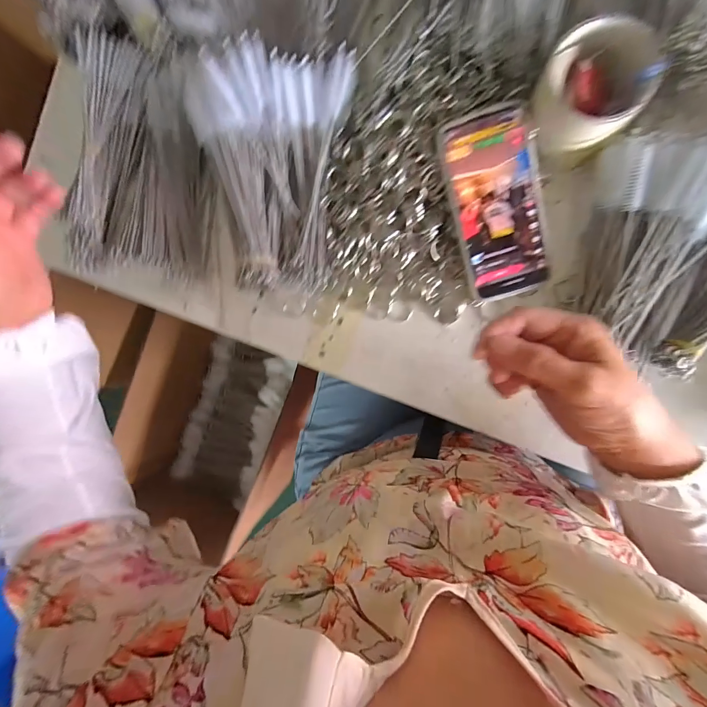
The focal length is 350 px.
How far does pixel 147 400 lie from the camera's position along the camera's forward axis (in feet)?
2.563

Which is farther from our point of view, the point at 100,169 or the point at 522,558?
the point at 100,169

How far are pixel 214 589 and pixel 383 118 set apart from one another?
1.351 ft

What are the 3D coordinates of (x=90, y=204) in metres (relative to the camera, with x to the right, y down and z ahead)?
(-0.292, -0.166, 0.394)

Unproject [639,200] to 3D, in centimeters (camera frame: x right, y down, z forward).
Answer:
(24.5, -13.1, 30.3)

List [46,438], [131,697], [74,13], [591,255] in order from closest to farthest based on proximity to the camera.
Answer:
[131,697] → [46,438] → [591,255] → [74,13]

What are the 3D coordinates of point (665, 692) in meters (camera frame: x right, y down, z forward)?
(0.134, 0.145, 0.152)

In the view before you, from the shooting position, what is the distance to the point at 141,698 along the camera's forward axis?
0.592ft

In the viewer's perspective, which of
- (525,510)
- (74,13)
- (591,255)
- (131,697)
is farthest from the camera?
(74,13)

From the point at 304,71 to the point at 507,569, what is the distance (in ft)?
1.427

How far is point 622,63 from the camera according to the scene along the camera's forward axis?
0.285 metres

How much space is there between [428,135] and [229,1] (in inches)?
10.20

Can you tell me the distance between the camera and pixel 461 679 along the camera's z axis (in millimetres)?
161

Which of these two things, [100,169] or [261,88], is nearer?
[261,88]

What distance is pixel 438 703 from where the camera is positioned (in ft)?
0.512

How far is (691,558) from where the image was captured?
0.828 ft

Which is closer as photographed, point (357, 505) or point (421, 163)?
point (357, 505)

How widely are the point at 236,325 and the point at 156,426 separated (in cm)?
58.3

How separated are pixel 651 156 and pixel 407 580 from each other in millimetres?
371

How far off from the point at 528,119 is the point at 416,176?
0.354 feet

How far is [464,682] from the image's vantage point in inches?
6.28

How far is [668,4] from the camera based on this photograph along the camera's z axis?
28.4 centimetres

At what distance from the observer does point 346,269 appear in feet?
1.232
